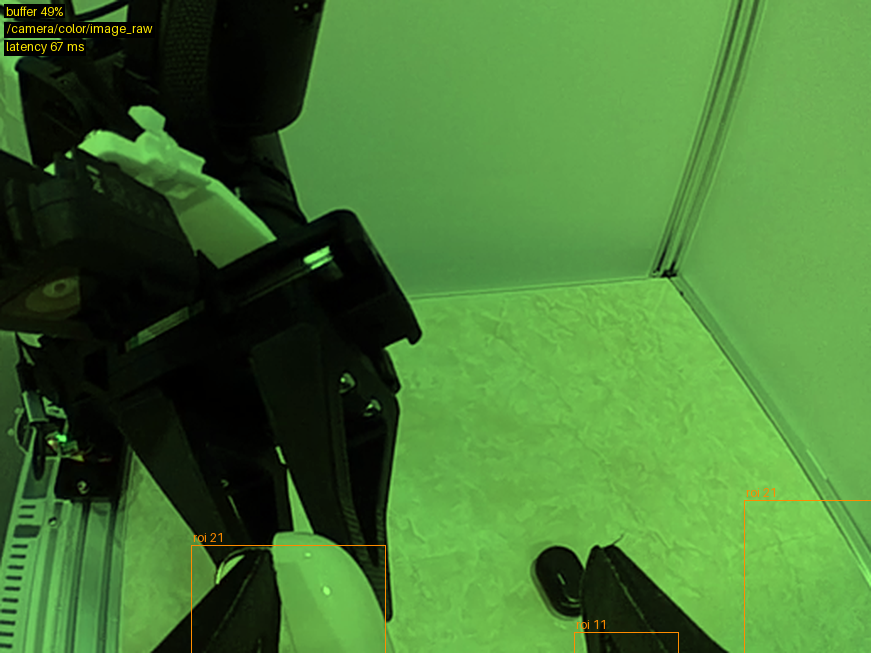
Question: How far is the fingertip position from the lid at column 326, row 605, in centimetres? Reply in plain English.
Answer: Distance from the fingertips to the lid at column 326, row 605: 2.1 cm.

